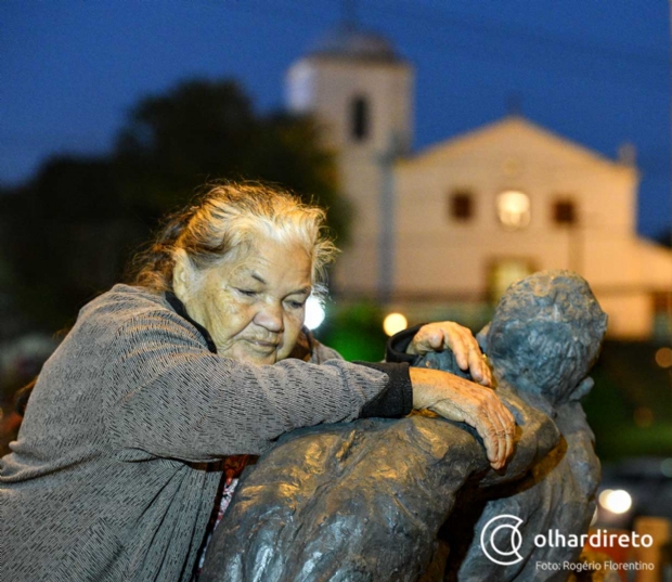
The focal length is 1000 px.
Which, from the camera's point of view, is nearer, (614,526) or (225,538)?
(225,538)

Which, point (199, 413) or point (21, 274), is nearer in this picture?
point (199, 413)

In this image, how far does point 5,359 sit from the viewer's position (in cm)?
2219

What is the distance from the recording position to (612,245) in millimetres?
43625

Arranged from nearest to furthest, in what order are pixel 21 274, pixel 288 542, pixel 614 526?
pixel 288 542
pixel 614 526
pixel 21 274

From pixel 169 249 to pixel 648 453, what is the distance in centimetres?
2405

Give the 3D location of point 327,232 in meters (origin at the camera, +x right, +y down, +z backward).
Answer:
(-0.03, -0.20, -3.42)

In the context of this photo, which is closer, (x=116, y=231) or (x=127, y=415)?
(x=127, y=415)

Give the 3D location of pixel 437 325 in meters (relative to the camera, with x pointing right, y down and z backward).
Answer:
(0.32, 0.11, -3.16)

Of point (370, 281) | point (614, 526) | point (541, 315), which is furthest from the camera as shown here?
point (370, 281)

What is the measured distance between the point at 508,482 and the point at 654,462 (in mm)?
18151

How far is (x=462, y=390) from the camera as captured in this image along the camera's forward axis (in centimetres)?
268

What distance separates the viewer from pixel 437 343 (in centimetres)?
311

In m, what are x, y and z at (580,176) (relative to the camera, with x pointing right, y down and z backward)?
(10.72, -5.04, -43.69)

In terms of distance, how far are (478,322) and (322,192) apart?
7799 millimetres

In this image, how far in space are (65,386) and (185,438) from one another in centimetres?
39

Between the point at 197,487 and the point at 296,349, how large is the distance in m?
0.78

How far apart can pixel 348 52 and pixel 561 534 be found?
43389 millimetres

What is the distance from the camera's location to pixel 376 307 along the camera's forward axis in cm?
2866

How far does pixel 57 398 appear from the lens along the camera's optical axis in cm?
259

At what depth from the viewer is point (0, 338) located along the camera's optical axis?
55.3 ft

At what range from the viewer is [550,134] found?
141ft

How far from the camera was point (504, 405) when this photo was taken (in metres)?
2.87
